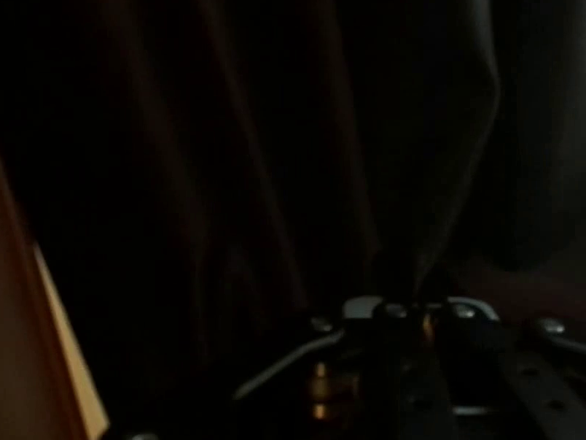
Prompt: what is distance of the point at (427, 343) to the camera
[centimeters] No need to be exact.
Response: Somewhere near 11cm.

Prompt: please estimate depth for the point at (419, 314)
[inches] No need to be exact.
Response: Estimated at 5in.

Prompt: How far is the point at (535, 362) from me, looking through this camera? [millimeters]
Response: About 99mm.

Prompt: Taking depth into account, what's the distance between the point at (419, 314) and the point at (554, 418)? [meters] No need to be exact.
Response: It's about 0.05m.

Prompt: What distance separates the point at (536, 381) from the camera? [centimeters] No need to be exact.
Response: Looks like 9cm.

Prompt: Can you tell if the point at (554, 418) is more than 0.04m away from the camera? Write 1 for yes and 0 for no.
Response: 1

